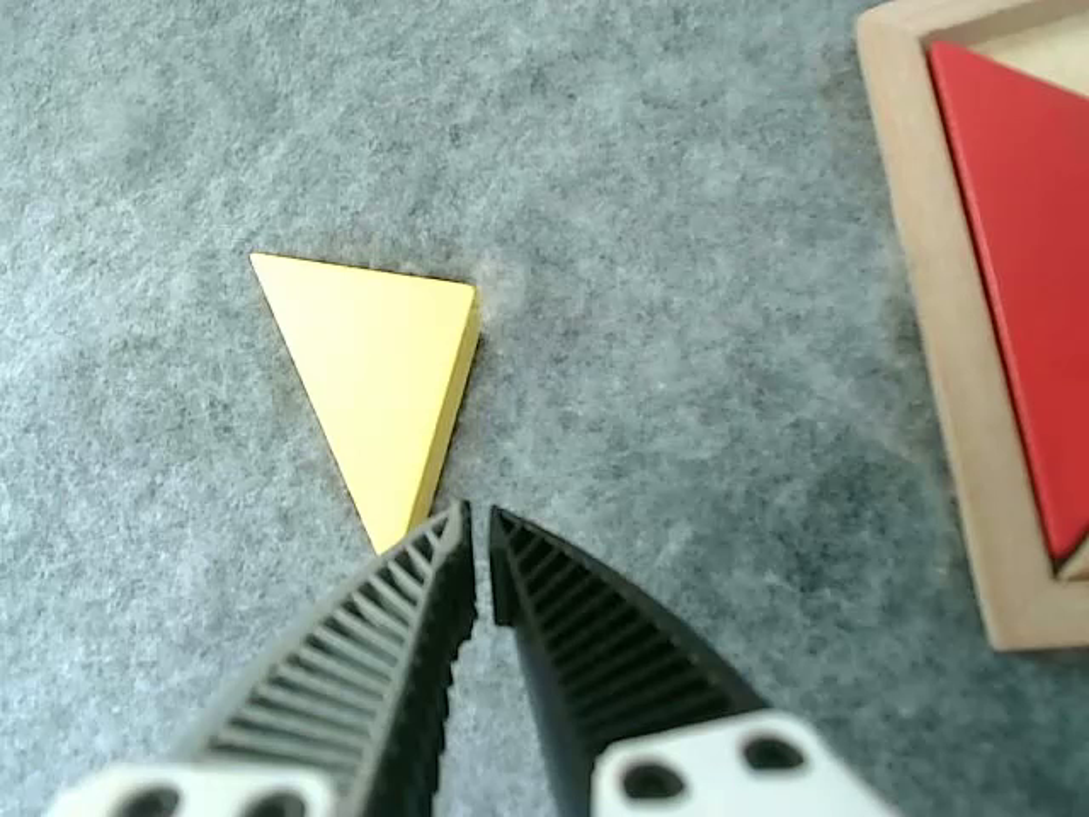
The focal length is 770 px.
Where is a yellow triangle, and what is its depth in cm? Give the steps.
Location: (383, 365)
Edges: (312, 404), (480, 333)
Size in pixels = sqrt((480 - 312)^2 + (404 - 333)^2) = 182 px
Actual size ≈ 4.3 cm
Distance from the camera = focal length * actual size / size in pixels = 770 * 4.3 / 182 = 18.2 cm
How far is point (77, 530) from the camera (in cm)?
21.4
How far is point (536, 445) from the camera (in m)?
0.166
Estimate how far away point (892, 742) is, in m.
0.130
